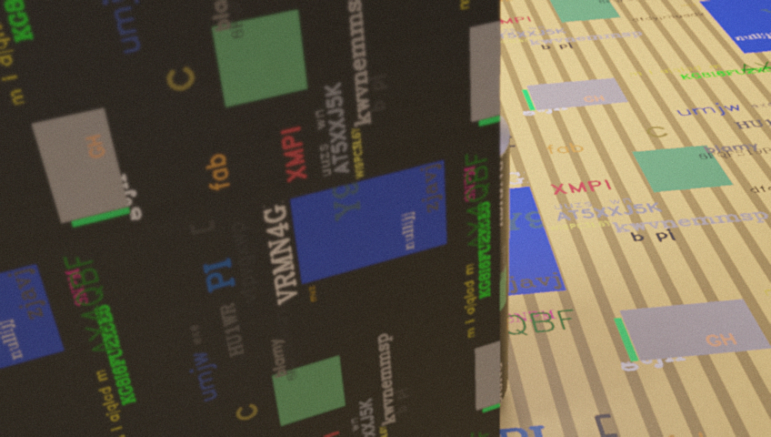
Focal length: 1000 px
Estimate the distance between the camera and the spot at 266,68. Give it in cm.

21.0 cm

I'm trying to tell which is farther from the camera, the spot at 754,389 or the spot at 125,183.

The spot at 754,389

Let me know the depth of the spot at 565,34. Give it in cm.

68.2 cm

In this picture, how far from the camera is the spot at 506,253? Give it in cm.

35.8 cm

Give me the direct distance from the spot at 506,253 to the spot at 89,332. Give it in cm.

17.1 cm

